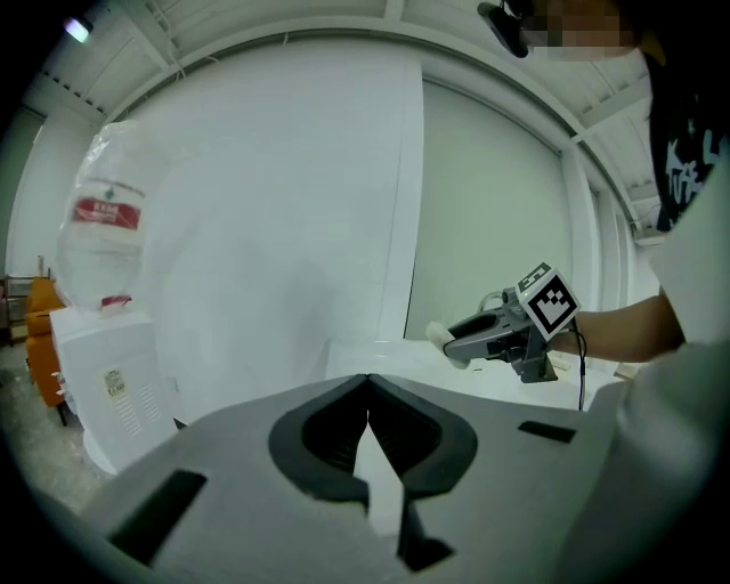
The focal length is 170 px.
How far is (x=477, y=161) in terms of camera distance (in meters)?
0.747

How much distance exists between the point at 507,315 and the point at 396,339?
1.387 feet

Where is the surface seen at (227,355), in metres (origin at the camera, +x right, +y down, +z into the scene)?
(-0.551, 0.254, 0.552)

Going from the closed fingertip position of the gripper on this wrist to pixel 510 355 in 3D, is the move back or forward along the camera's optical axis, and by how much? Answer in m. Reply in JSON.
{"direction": "forward", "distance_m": 0.082}

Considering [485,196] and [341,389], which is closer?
[341,389]

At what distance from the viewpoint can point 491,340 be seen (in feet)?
0.624

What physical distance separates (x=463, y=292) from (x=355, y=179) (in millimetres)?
670

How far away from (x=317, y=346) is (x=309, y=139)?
80.0 centimetres

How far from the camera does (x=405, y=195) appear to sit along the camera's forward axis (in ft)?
1.884

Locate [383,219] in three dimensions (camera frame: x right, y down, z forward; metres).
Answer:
(0.060, -0.251, 0.573)

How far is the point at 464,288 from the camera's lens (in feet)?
2.449

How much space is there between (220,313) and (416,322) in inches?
31.41

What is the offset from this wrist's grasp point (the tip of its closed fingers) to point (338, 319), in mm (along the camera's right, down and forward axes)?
(-104, 44, 467)

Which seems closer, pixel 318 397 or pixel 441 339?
pixel 318 397

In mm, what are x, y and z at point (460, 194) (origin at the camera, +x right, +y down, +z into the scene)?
(470, -487, 735)

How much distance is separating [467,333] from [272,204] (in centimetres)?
70.2

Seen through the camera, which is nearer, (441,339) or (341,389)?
(341,389)

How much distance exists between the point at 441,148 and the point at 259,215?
0.950m

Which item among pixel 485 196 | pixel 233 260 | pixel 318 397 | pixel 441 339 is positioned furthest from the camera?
pixel 485 196

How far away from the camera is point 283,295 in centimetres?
56.0

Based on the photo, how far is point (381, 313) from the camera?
58.8 centimetres

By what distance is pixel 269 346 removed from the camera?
0.564 m

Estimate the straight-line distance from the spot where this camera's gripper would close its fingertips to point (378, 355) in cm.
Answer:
44.6

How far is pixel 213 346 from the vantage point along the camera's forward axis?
21.48 inches

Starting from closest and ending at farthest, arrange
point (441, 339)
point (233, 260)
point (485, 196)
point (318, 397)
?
point (318, 397), point (441, 339), point (233, 260), point (485, 196)

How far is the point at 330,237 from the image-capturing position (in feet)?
1.845

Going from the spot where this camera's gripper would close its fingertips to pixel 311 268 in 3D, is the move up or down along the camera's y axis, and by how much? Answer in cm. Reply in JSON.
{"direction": "up", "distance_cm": 13.0}
